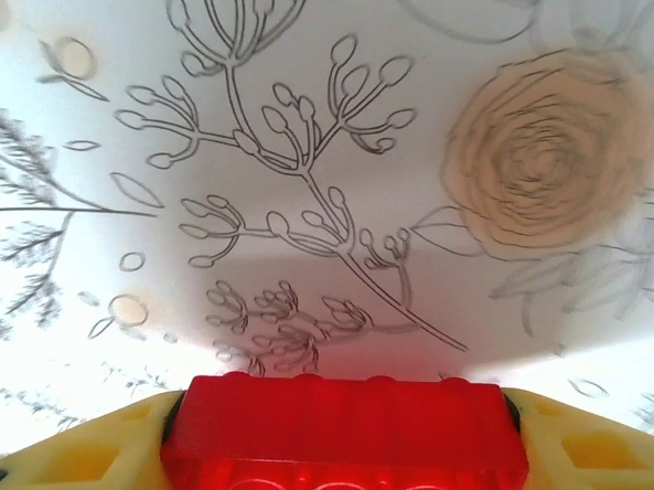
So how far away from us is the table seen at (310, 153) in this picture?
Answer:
About 3.3 inches from the camera.
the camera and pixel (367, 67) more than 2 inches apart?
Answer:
yes
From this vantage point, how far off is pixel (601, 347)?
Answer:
That's 3.9 inches.
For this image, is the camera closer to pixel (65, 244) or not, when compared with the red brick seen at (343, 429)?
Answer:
no
